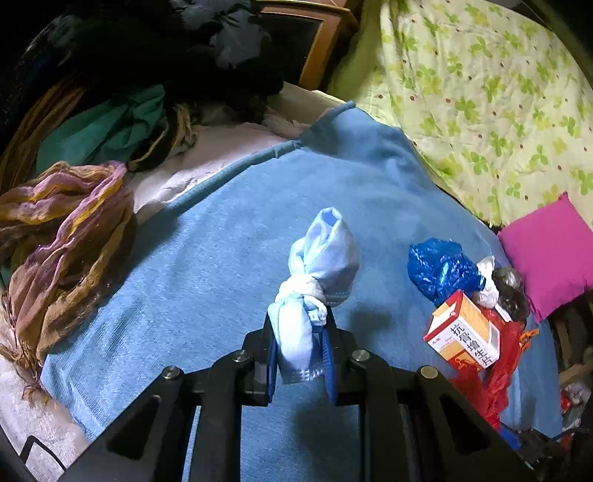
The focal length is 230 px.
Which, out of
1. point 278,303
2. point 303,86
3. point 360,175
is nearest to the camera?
point 278,303

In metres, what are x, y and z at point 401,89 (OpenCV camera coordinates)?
(0.372, -0.583, 0.581)

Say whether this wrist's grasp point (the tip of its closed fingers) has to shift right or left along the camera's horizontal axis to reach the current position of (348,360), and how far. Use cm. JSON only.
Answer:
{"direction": "right", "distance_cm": 2.0}

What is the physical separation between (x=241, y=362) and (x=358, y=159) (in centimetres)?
48.8

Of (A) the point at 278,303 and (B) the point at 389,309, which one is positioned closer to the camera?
(A) the point at 278,303

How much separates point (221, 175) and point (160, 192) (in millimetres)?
78

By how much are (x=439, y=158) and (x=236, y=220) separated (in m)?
0.752

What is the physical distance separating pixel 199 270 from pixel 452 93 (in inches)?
40.43

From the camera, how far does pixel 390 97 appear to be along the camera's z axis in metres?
0.695

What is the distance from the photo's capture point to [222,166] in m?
0.281

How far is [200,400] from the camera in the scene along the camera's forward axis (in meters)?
0.064

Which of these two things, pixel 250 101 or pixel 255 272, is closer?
pixel 255 272

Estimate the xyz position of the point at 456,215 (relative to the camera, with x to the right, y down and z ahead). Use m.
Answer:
(0.404, -0.098, 0.462)

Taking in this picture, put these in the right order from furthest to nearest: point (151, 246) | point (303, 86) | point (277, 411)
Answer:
point (303, 86), point (151, 246), point (277, 411)

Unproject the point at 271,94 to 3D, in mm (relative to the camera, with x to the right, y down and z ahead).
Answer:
(-63, -418, 485)

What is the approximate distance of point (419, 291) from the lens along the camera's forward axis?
23.8 centimetres

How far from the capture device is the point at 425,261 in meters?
0.231

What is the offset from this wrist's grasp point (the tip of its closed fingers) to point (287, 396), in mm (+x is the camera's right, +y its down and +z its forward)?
(-5, 62, 4)

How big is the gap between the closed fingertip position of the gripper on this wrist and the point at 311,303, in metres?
0.036

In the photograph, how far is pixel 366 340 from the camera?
0.575ft

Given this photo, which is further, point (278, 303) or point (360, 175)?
point (360, 175)

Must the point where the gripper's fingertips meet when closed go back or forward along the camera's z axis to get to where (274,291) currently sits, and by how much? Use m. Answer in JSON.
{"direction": "forward", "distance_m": 0.052}

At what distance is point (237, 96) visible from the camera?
0.384 meters

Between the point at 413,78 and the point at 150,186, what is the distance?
916mm

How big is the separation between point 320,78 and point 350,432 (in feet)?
3.177

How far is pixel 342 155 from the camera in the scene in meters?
0.452

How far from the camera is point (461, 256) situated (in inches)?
8.09
